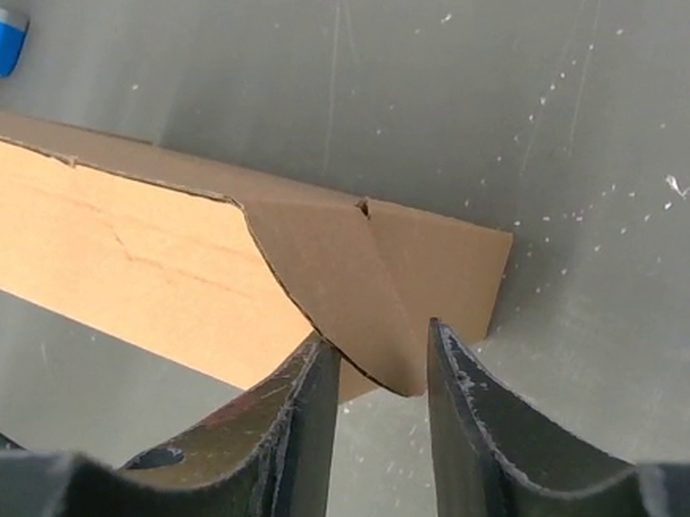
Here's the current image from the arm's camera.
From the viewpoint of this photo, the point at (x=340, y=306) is 16.1 centimeters away.
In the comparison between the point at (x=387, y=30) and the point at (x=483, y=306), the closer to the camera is the point at (x=483, y=306).
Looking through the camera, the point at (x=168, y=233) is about 19.5 centimeters away.
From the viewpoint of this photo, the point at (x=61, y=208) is 21.8 centimeters away.
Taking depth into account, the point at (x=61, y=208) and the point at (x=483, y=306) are 20.0 centimeters apart.
